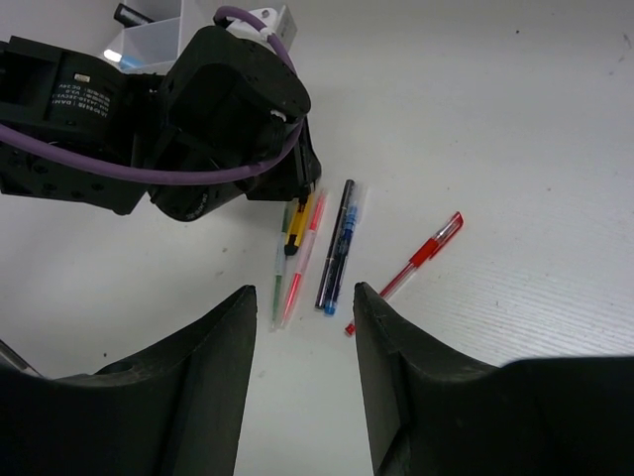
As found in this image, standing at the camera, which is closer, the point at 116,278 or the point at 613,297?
the point at 613,297

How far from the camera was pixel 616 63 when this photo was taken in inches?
15.38

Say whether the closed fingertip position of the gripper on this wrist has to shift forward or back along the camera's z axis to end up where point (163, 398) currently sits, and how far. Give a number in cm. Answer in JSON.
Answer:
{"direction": "back", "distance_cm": 9.2}

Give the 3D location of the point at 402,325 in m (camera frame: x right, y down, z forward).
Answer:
(0.022, 0.022, 0.101)

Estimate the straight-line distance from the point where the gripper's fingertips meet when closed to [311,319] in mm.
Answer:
217

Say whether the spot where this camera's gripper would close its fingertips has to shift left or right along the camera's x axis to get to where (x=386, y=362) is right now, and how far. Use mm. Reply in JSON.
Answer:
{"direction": "right", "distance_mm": 19}

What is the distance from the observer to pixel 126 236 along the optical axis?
0.487m

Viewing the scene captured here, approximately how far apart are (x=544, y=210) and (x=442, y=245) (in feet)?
0.306

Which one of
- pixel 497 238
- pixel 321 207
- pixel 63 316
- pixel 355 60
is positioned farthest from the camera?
pixel 355 60

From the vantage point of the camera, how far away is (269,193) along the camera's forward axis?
357mm

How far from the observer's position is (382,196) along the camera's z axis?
15.73 inches

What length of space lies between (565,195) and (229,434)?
0.355 m

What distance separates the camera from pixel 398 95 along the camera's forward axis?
459 mm

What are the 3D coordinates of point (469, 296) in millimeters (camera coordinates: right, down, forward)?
(126, 46, 327)

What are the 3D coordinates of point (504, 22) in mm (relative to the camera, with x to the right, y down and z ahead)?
(223, -262, 464)

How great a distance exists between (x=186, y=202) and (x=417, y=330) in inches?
7.83

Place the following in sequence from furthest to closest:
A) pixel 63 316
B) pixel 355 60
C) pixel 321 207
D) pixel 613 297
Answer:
pixel 355 60 > pixel 63 316 > pixel 321 207 > pixel 613 297

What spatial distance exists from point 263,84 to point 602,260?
11.51 inches

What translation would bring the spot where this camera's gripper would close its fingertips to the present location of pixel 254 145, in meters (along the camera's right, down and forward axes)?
(-0.033, -0.076, 0.084)

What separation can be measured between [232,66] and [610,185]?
0.329 meters

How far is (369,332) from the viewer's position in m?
0.095

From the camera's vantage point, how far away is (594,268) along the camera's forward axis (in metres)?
0.308

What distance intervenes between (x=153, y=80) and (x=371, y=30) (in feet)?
1.257

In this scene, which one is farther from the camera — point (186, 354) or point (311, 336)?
point (311, 336)

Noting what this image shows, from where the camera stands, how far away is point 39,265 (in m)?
0.512

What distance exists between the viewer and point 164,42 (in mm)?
506

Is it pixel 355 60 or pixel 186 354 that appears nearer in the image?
pixel 186 354
